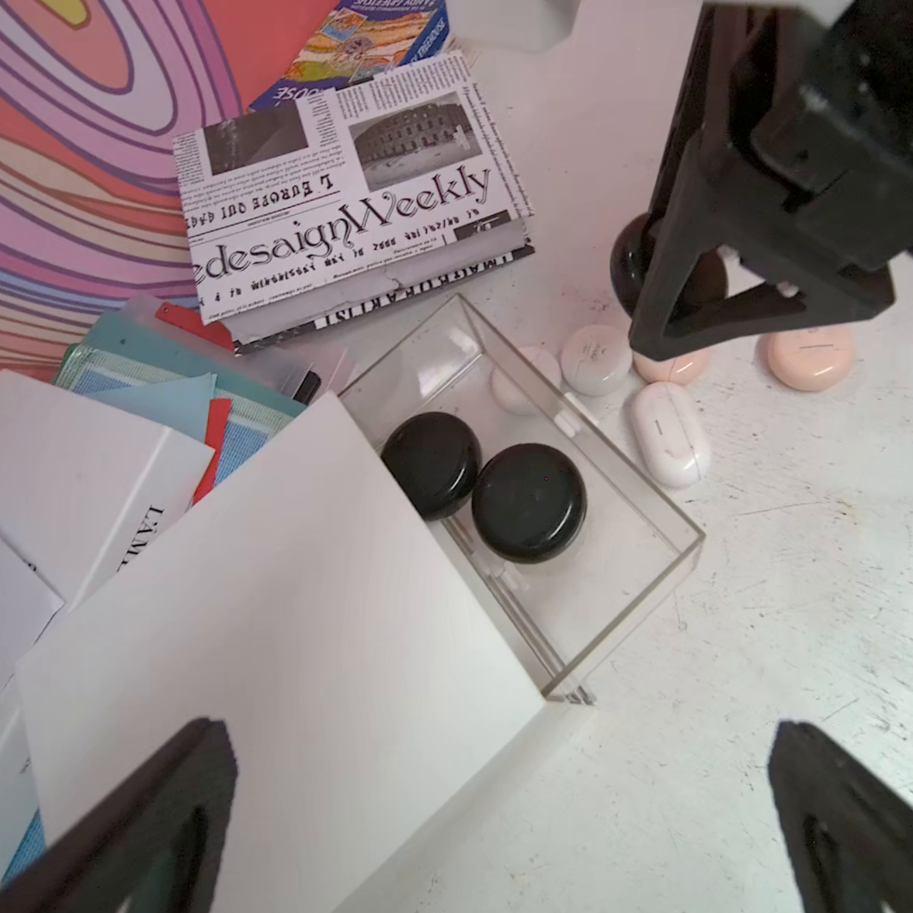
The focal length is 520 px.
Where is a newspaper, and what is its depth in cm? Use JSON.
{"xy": [344, 182], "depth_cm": 40.8}
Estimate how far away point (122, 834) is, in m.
0.064
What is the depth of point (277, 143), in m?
0.422
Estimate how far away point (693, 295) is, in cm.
18.8
